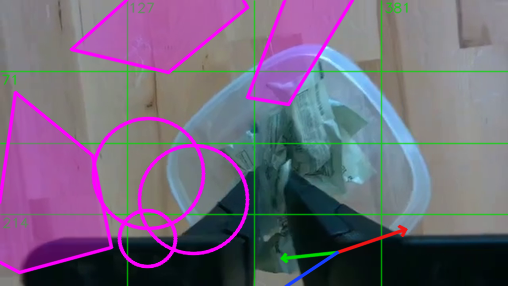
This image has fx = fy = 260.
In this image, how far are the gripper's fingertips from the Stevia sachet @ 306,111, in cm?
3.3
